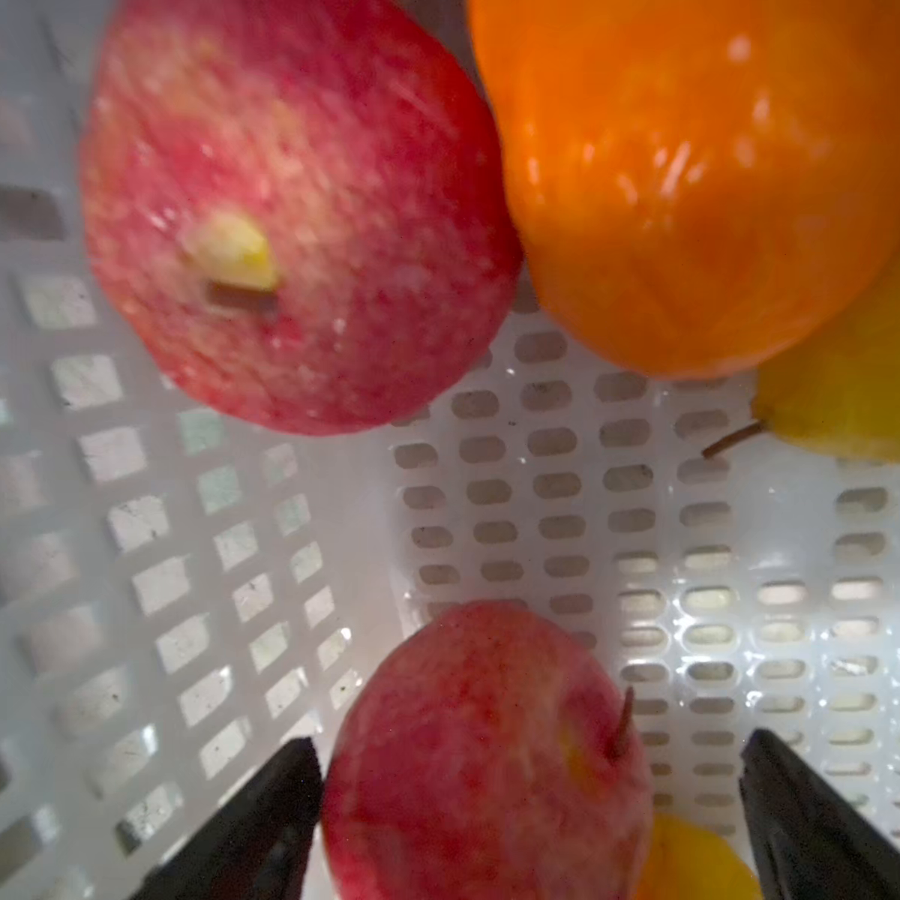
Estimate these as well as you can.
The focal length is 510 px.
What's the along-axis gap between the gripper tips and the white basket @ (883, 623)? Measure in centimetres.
2.6 cm or so.

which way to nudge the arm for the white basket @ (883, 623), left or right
Right, I think.

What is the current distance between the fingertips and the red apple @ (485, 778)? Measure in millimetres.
approx 16 mm

